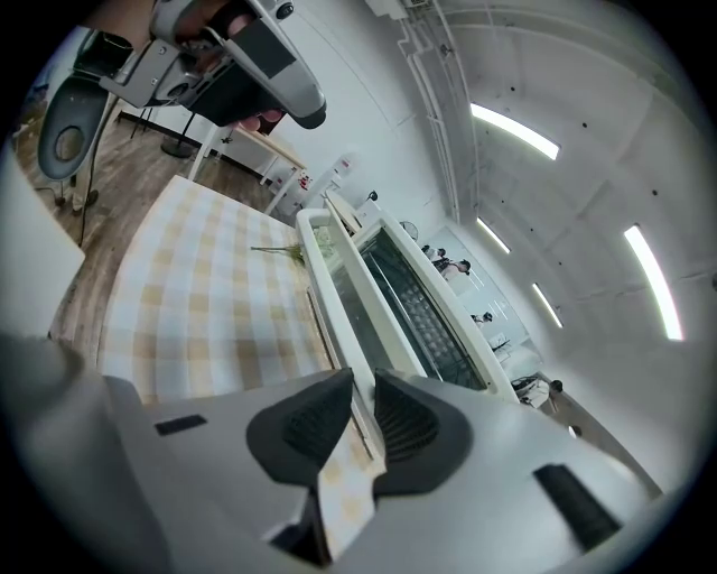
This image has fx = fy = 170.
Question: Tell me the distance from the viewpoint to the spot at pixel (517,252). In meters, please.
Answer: Its depth is about 4.0 m.

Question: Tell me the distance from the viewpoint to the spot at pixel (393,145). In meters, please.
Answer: Its depth is about 2.6 m.

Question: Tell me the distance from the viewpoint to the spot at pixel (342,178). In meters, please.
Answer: Its depth is about 2.6 m.

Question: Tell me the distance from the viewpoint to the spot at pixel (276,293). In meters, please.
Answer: Its depth is about 0.3 m.

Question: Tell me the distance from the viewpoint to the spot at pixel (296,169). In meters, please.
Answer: Its depth is about 1.5 m.

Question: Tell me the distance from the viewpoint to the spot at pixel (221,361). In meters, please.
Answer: Its depth is about 0.2 m.

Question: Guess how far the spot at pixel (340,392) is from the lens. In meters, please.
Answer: Close to 0.1 m.

